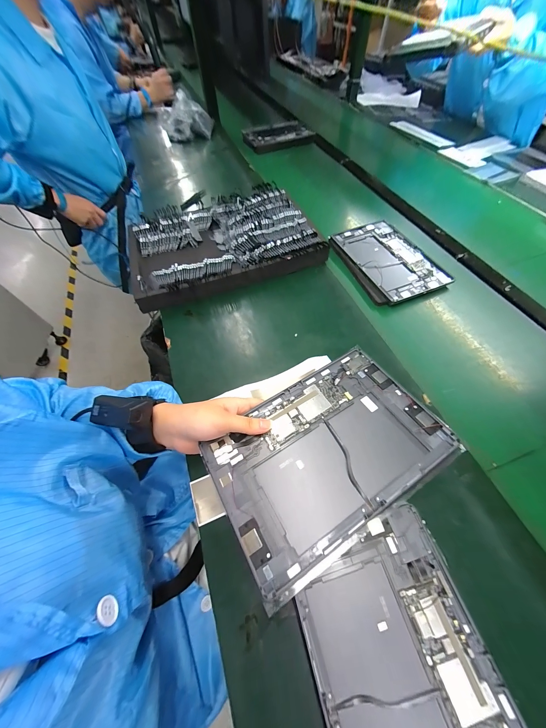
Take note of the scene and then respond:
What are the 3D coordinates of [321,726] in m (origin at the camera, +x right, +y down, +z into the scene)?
(0.048, 0.361, 0.241)

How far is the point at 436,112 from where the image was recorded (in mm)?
1136

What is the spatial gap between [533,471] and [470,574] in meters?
0.17

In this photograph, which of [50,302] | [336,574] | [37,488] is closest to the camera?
[37,488]

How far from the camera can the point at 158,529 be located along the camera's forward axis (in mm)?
386

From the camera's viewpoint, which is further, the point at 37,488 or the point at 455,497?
the point at 455,497

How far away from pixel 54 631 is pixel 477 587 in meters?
0.40

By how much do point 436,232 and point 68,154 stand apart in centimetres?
97.3

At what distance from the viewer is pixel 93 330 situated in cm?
142.1

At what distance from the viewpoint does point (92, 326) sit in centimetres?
143.8

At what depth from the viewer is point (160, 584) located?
0.34m

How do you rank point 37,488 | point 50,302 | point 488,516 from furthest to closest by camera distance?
point 50,302 → point 488,516 → point 37,488

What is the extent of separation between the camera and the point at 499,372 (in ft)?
1.38

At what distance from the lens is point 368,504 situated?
24.7 cm

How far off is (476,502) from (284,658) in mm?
293

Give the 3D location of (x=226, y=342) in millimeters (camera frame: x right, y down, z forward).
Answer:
(-90, -41, 471)

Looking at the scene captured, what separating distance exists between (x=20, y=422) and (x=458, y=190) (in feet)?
4.01

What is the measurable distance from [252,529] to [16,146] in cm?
95.8

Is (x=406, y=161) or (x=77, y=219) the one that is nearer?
(x=77, y=219)

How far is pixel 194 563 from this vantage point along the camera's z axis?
1.287 feet

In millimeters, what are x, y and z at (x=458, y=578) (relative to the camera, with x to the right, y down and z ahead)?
(219, 252, 285)

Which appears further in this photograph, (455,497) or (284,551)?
(455,497)

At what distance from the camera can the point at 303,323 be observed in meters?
0.48
